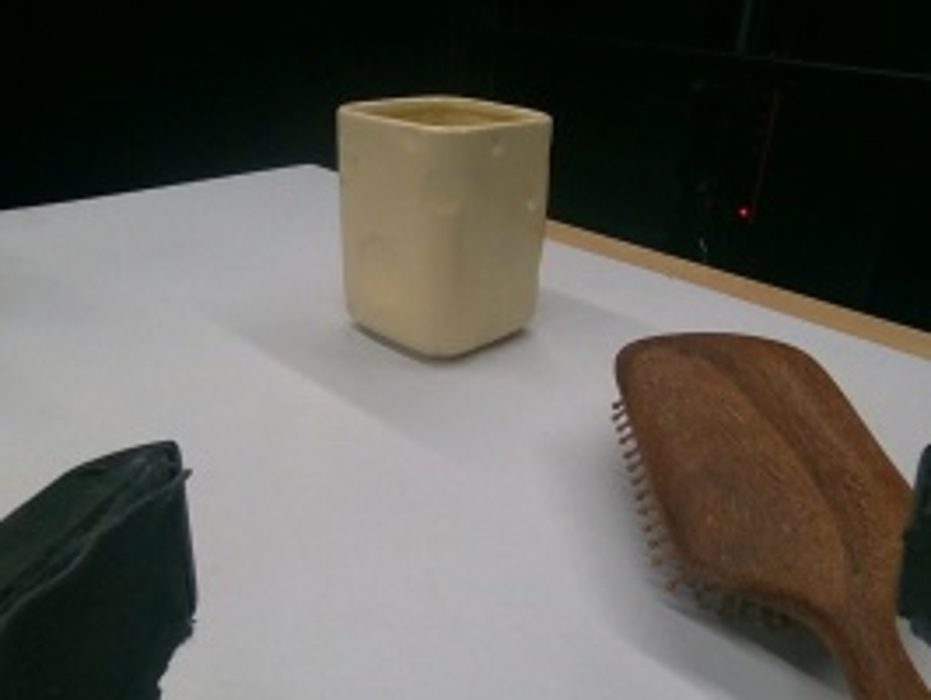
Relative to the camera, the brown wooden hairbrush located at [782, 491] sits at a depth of 9 in.
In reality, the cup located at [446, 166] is 4 in wide.
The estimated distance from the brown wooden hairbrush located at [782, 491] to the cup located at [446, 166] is 8 in.
